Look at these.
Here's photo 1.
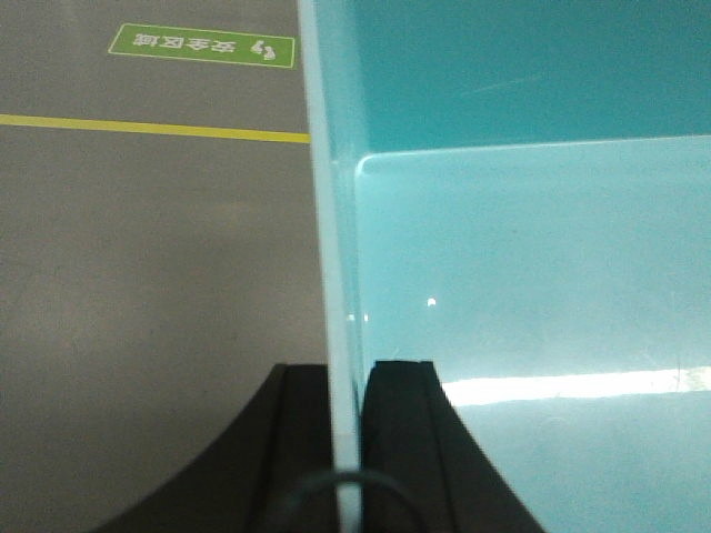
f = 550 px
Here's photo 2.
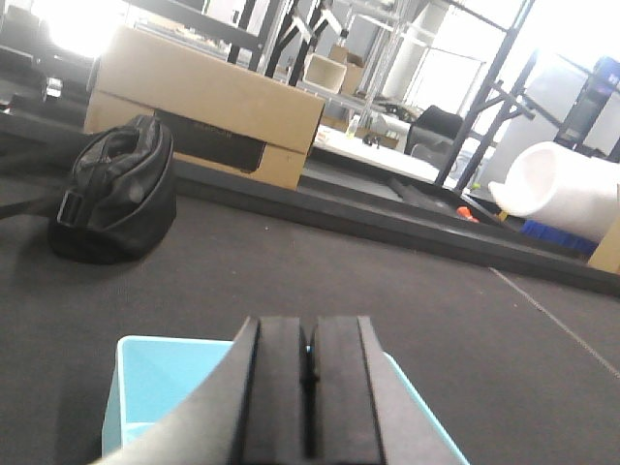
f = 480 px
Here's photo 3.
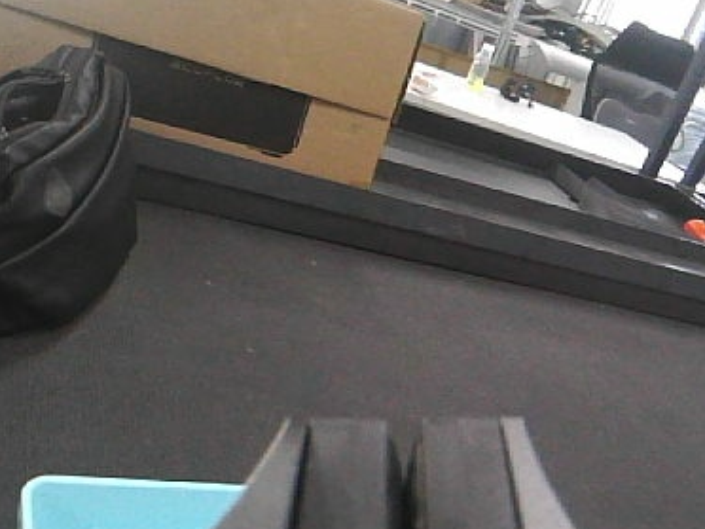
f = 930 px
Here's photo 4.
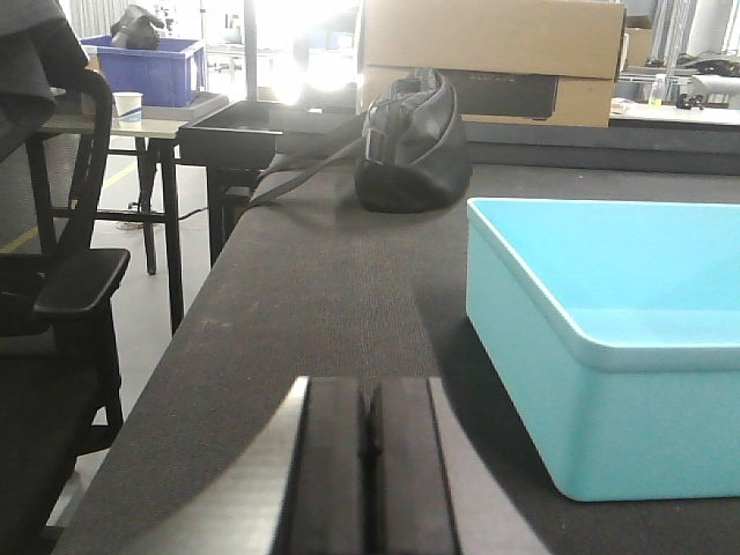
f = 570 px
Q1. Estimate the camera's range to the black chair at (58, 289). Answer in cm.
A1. 84.0

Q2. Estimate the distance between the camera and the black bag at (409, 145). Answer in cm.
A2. 76.1

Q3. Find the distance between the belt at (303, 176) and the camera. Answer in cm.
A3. 82.2

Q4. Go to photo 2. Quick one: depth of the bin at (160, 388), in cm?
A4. 48.5

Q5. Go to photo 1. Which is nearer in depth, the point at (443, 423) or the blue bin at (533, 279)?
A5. point at (443, 423)

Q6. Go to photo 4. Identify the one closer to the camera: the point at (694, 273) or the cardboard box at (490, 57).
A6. point at (694, 273)

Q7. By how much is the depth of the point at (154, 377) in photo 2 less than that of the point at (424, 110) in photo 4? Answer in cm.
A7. 30.2

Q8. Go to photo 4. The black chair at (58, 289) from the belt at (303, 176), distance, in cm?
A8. 39.5

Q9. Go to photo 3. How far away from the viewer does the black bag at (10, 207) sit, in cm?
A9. 69.3

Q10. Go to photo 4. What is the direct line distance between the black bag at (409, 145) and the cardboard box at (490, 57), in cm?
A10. 37.0

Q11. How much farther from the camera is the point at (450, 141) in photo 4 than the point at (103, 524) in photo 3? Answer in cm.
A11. 31.2

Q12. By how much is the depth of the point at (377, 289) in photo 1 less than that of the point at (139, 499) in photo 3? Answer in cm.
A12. 29.7

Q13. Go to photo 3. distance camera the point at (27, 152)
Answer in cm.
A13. 69.7

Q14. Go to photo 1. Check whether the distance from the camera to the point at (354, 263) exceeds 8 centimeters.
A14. Yes.

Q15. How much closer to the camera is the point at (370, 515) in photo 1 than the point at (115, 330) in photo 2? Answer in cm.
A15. 52.4

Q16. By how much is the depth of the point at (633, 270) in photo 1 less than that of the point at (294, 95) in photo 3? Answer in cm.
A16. 84.4

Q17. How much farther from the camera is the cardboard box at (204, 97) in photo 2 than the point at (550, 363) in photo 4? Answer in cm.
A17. 66.3

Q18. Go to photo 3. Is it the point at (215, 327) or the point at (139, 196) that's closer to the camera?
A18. point at (215, 327)

